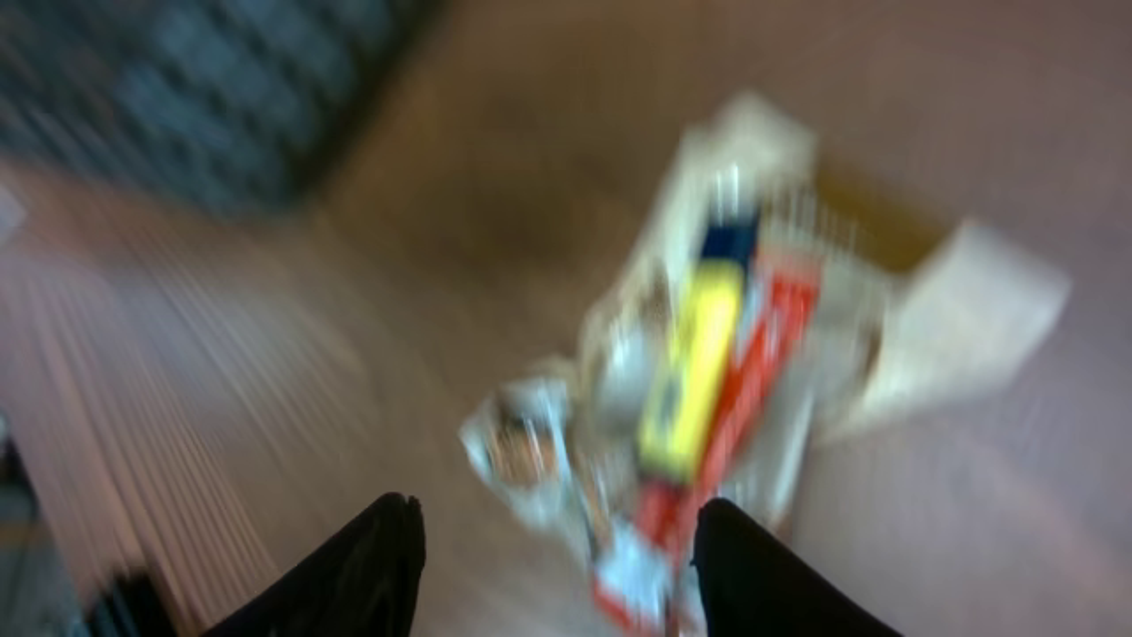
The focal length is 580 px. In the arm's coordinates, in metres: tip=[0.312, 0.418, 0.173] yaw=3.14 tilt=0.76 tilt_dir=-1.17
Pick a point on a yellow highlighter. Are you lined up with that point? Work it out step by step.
Yellow highlighter: at (678, 414)
Going straight down, the gripper lands at: (687, 494)
Error right in the picture ≈ -0.001 m
Error up in the picture ≈ 0.029 m
Picture right, in the arm's axes = (cos(yaw), sin(yaw)) = (cos(3.14), sin(3.14)) = (-1.000, 0.002)
Picture up, in the arm's axes = (-sin(yaw), cos(yaw)) = (-0.002, -1.000)
Move = error right × picture right + error up × picture up = -0.001 × (-1.000, 0.002) + 0.029 × (-0.002, -1.000) = (0.001, -0.029) m
New position = tip + move = (0.312, 0.418) + (0.001, -0.029) = (0.313, 0.389) m
Distance to move = √(0.001² + (-0.029)²) = 0.029 m
Lined up (within 0.02 m)? 0.029 ≥ 0.02, so no
